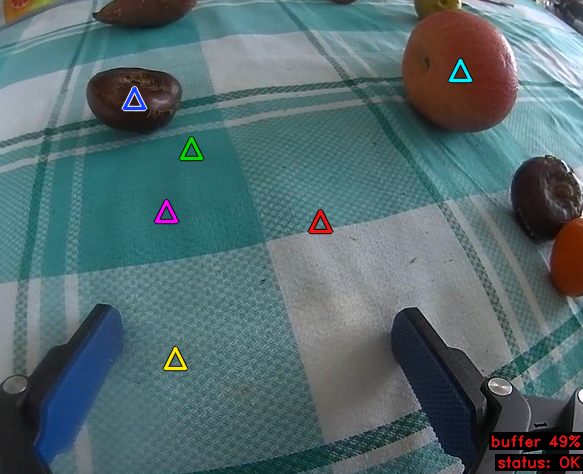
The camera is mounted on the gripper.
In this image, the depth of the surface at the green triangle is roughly 15.9 cm.
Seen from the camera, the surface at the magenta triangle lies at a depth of 13.8 cm.
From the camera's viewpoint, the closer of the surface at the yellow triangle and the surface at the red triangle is the surface at the yellow triangle.
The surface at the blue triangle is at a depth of 14.3 cm.
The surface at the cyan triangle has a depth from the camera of 14.7 cm.
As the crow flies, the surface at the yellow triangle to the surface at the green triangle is 9.7 cm.
